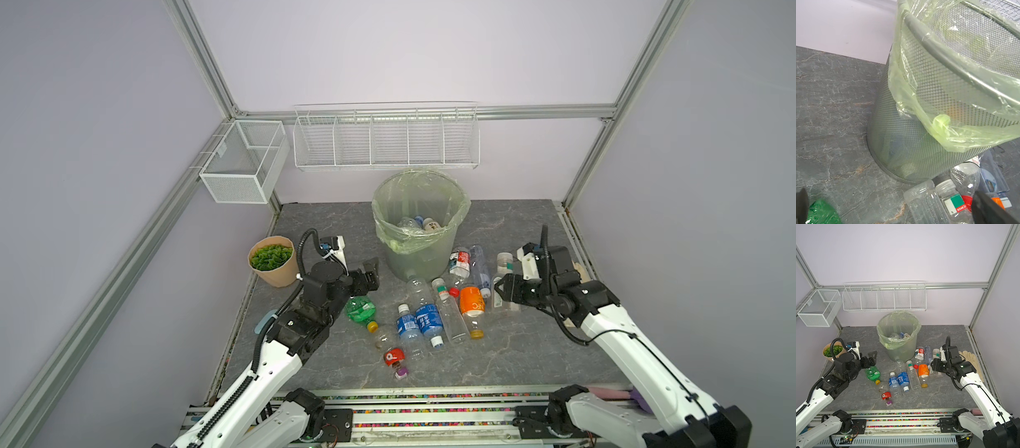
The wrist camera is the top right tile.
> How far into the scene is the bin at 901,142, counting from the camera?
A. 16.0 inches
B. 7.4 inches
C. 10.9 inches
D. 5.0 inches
C
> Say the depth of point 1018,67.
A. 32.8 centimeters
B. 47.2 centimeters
A
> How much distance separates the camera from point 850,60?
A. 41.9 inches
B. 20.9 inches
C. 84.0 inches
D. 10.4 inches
B
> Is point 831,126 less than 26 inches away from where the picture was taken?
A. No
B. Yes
B
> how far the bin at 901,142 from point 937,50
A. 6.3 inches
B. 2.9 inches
A
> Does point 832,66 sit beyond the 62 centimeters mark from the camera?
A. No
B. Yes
A
